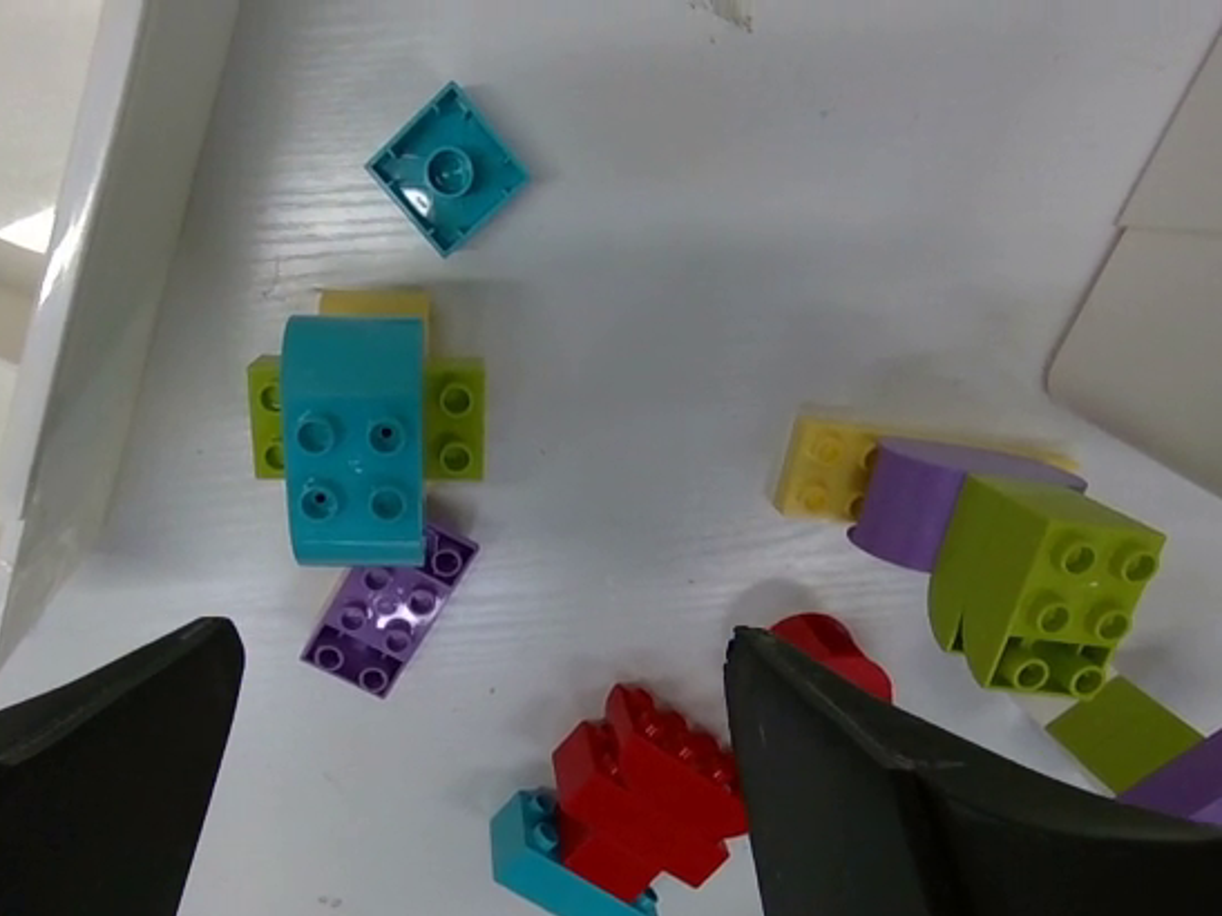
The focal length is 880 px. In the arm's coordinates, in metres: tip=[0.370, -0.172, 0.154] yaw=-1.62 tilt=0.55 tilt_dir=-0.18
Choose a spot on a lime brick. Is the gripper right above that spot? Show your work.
Lime brick: at (1120, 731)
Spot straight below the gripper: (458, 482)
Error right in the picture ≈ 0.221 m
Error up in the picture ≈ -0.089 m
Picture right, in the arm's axes = (cos(yaw), sin(yaw)) = (cos(-1.62), sin(-1.62)) = (-0.049, -0.999)
Picture up, in the arm's axes = (-sin(yaw), cos(yaw)) = (0.999, -0.049)
Move = error right × picture right + error up × picture up = 0.221 × (-0.049, -0.999) + (-0.089) × (0.999, -0.049) = (-0.100, -0.216) m
Target = tip + move = (0.370, -0.172) + (-0.100, -0.216) = (0.270, -0.388) m
Distance to move = √((-0.100)² + (-0.216)²) = 0.238 m
Lined up (within 0.02 m)? 0.238 ≥ 0.02, so no
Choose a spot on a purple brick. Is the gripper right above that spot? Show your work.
Purple brick: at (380, 615)
Spot straight below the gripper: (458, 482)
Error right in the picture ≈ -0.025 m
Error up in the picture ≈ -0.048 m
Picture right, in the arm's axes = (cos(yaw), sin(yaw)) = (cos(-1.62), sin(-1.62)) = (-0.049, -0.999)
Picture up, in the arm's axes = (-sin(yaw), cos(yaw)) = (0.999, -0.049)
Move = error right × picture right + error up × picture up = -0.025 × (-0.049, -0.999) + (-0.048) × (0.999, -0.049) = (-0.047, 0.027) m
Target = tip + move = (0.370, -0.172) + (-0.047, 0.027) = (0.323, -0.145) m
Distance to move = √((-0.047)² + 0.027²) = 0.054 m
Lined up (within 0.02 m)? 0.054 ≥ 0.02, so no
